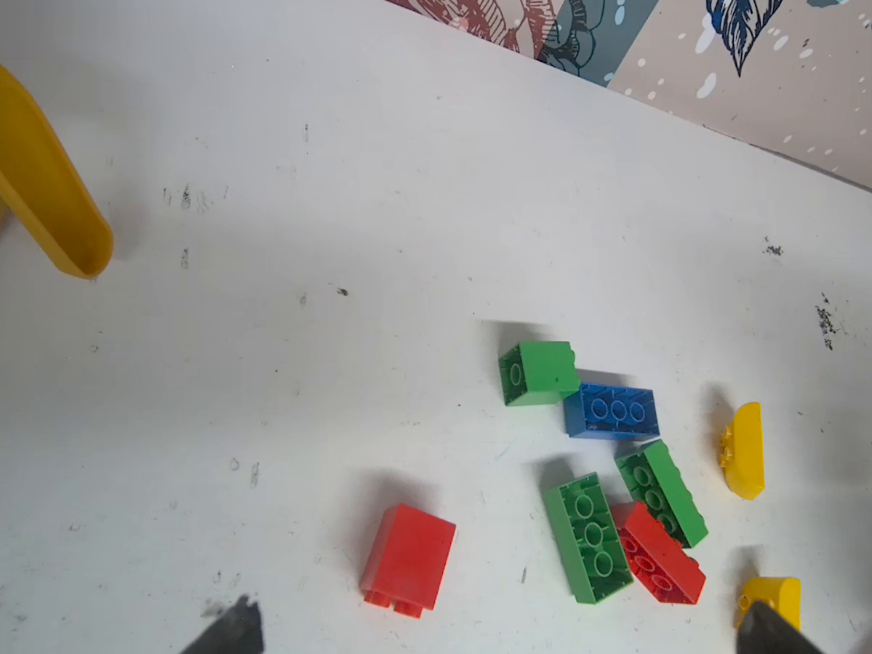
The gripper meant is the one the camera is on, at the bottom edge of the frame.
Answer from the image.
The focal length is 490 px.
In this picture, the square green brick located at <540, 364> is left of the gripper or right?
Right

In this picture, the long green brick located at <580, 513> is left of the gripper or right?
Right

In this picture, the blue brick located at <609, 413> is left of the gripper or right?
Right

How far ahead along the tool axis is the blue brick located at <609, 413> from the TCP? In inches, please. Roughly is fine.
8 in

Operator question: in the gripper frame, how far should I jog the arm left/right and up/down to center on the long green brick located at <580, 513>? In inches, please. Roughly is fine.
Right 2 in, down 5 in

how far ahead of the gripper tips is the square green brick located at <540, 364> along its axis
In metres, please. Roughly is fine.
0.21 m

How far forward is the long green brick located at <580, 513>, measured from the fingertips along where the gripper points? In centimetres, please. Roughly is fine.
17 cm

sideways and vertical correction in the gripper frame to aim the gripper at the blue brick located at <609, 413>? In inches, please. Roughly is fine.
Right 3 in, down 4 in

